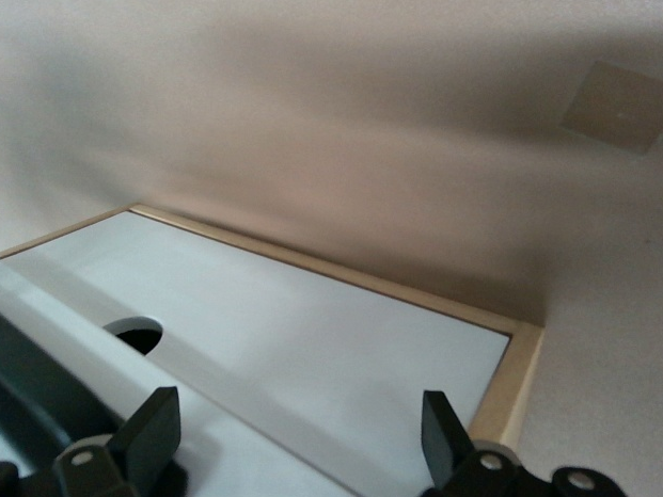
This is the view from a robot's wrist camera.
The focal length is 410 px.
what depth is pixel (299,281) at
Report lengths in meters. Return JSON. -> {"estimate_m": 0.252}
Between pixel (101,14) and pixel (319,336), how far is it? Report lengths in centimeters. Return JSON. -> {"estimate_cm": 26.3}
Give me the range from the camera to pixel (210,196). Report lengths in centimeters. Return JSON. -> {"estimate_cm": 29.6}
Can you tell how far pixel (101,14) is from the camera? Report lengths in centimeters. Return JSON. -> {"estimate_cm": 27.9}
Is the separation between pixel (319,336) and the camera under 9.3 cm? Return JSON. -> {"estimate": false}
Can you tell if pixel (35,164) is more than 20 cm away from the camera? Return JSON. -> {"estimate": true}
